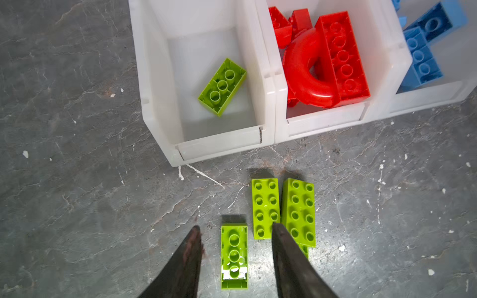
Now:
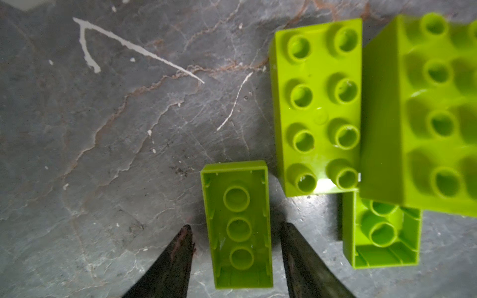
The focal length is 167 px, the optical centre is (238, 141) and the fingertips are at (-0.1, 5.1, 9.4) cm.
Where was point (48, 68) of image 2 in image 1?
[162, 176]
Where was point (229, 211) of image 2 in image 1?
[230, 246]
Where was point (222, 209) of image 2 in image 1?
[228, 245]
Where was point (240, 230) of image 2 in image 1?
[235, 256]
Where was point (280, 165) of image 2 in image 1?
[252, 225]
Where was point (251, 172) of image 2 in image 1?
[241, 228]
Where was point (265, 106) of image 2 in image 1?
[248, 200]
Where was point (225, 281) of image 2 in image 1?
[225, 285]
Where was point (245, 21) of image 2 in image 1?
[242, 168]
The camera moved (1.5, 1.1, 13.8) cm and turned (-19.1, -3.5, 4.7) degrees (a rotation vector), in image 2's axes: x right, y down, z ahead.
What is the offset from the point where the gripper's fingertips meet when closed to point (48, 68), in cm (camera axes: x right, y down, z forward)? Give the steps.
Same point in image 1: (162, 176)
Lens distortion: small
With the camera's turn undone = (162, 176) rotated by (19.1, 3.5, -4.7) degrees = (176, 125)
Disparity in x = 176 - 48 = 128 px
Pixels from centre = 176 - 238 = -62 px
Depth = (focal length * move right - pixels from centre * move ahead) / disparity = (167 * 1.5 - (-62) * 13.8) / 128 = (250.5 - (-855.6)) / 128 = 1106.1 / 128 = 8.6 cm
Right of the camera ~ -9.8 cm
Down from the camera ~ -3.5 cm
From the fingertips = (right, down, depth) - fingertips = (-9.8, -3.5, 8.6) - (-0.1, 5.1, 9.4) = (-9.7, -8.6, -0.8) cm
Between the fingers? no
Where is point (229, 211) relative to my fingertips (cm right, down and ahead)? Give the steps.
Same point in image 1: (230, 246)
Lens distortion: small, but non-square pixels can throw off triangulation
Depth by eye ~ 8.3 cm
Right of the camera ~ -0.5 cm
Down from the camera ~ 3.2 cm
From the fingertips = (right, down, depth) - fingertips = (-0.5, 3.2, 8.3) - (-0.1, 5.1, 9.4) = (-0.4, -1.9, -1.1) cm
Between the fingers? no
